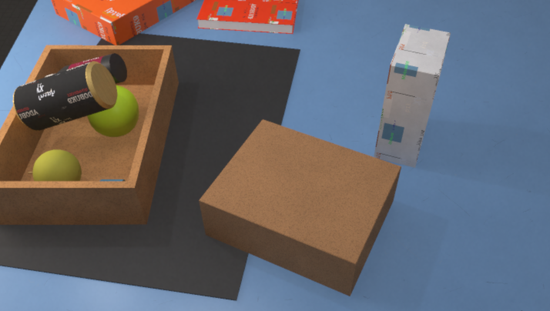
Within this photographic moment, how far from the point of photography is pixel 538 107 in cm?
84.5

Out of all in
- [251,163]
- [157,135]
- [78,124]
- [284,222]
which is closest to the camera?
[284,222]

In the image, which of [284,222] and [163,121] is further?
[163,121]

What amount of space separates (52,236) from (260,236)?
0.278m

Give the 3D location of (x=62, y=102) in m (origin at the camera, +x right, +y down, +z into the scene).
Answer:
(-0.279, -0.069, 0.694)

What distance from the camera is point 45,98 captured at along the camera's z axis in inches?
27.44

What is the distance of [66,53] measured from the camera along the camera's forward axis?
84.7 centimetres

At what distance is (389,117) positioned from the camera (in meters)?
0.707

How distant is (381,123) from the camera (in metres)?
0.720

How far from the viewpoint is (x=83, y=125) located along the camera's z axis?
2.700ft

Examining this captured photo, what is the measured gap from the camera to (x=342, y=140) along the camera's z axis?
2.618ft

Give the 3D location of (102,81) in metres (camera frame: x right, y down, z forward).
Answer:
(-0.231, -0.100, 0.710)

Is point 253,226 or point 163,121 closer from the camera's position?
point 253,226

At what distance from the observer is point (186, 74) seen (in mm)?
915

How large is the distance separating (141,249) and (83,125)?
0.262m

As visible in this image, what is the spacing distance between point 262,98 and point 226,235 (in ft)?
0.965

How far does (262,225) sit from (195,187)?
17.2cm
